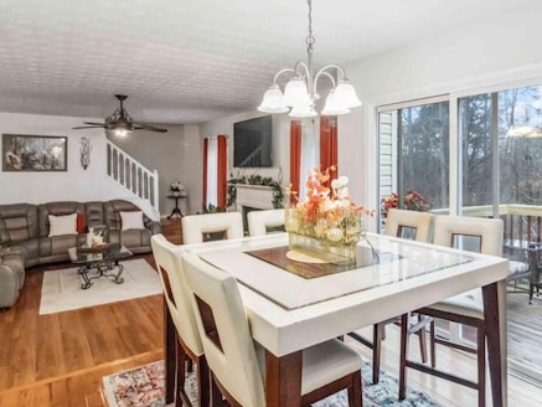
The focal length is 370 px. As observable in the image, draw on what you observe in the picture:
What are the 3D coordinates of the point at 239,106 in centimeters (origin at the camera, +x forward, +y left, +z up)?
(614, 49, 161)

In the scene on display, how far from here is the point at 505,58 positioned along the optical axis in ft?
7.62

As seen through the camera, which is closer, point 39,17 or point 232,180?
point 39,17

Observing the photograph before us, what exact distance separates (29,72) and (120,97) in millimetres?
1252

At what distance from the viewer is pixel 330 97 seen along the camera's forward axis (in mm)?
1989

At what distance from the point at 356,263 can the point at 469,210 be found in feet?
4.77

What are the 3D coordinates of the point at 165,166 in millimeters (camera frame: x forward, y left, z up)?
(9896, 2662, 962)

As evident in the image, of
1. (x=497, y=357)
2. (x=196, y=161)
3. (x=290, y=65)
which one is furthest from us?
(x=196, y=161)

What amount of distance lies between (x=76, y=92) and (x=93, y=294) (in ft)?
8.72

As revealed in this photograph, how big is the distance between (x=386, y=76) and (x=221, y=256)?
2236mm

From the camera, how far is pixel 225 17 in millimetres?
2567

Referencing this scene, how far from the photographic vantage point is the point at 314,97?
6.84ft

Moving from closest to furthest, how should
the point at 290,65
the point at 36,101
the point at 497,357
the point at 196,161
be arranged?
the point at 497,357, the point at 290,65, the point at 36,101, the point at 196,161

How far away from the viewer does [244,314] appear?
1.30 meters

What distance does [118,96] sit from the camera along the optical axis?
17.3 feet

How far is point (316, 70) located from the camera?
154 inches

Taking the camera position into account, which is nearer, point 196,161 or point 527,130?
point 527,130

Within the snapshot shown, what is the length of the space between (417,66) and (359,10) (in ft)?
2.85

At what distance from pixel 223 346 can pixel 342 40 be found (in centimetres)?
254

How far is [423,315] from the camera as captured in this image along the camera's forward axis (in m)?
2.43

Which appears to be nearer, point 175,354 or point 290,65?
point 175,354

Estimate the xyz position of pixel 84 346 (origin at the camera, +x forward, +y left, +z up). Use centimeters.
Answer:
(328, 149, -115)

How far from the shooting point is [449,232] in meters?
2.34
